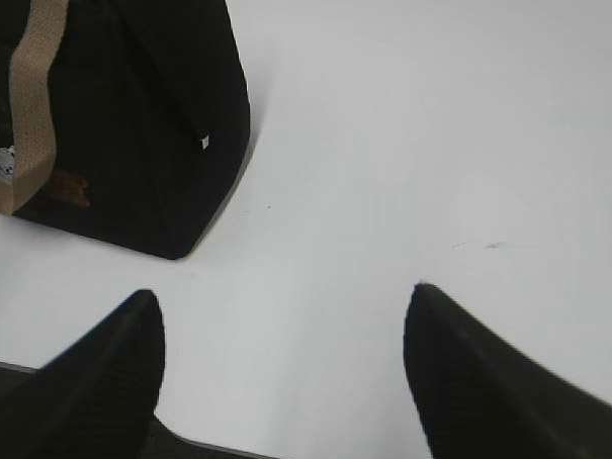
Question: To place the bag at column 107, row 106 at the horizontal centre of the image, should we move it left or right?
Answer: right

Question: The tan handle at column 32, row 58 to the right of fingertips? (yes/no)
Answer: no

